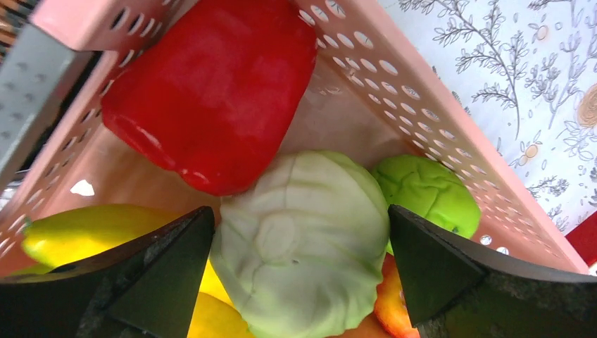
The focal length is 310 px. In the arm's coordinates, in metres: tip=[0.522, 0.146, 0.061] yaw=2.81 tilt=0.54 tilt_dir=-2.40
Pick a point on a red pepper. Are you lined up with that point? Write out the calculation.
Red pepper: pixel (200, 103)
Where the gripper would land: (299, 209)
Gap right in the picture ≈ -0.039 m
Gap up in the picture ≈ 0.057 m
Picture right, in the arm's axes = (cos(yaw), sin(yaw)) = (cos(2.81), sin(2.81)) = (-0.946, 0.326)
Picture up, in the arm's axes = (-sin(yaw), cos(yaw)) = (-0.326, -0.946)
Move = gap right × picture right + gap up × picture up = -0.039 × (-0.946, 0.326) + 0.057 × (-0.326, -0.946) = (0.018, -0.067) m
Goal = tip + move = (0.522, 0.146) + (0.018, -0.067) = (0.540, 0.079) m
Distance to move = √(0.018² + (-0.067)²) = 0.069 m
Lined up (within 0.02 m)? 0.069 ≥ 0.02, so no
